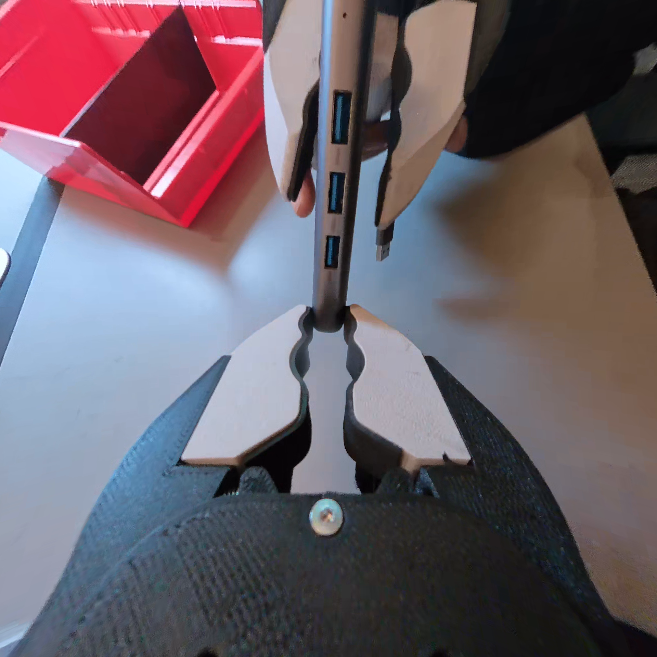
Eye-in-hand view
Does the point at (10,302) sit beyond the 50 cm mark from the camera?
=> No.
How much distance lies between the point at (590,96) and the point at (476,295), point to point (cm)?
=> Best guess: 19.7 cm.
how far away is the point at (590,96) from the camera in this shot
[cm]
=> Close to 22.7 cm.
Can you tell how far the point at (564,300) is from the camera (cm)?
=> Roughly 19.3 cm from the viewpoint.
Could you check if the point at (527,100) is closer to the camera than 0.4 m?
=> Yes.
